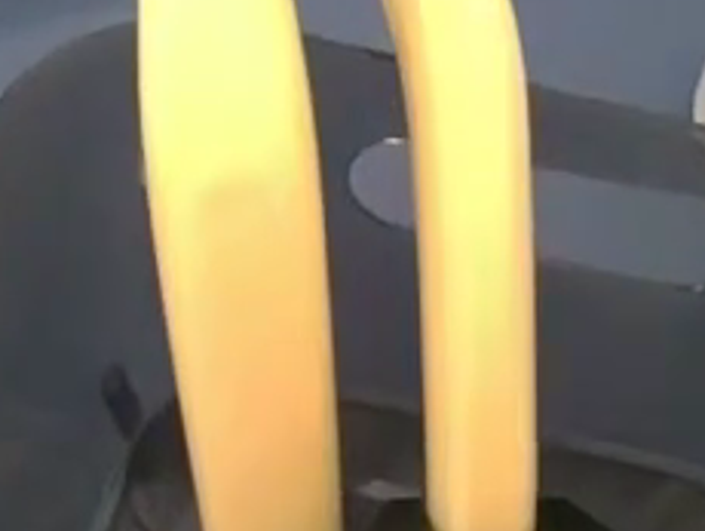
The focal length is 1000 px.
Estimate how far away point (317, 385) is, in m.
0.110
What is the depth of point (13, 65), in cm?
22.0
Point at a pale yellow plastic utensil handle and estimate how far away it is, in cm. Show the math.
Location: (225, 81)
Edge pixels: (165, 310), (327, 297)
Span in the image = √((327 − 165)² + (310 − 297)²) = 163 px
Real span ≈ 1.8 cm
Depth = focal length × real span ÷ span in the image = 1000 × 1.8 ÷ 163 = 11.0 cm
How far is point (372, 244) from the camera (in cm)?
20.9
